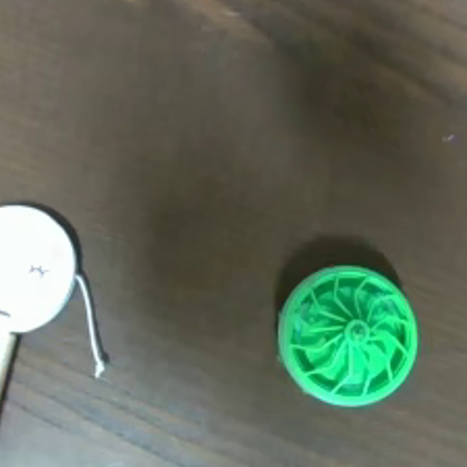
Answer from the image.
From the lens, the white rattle is about 26.4 cm away.
The green ribbed disc is roughly 5.1 cm across.
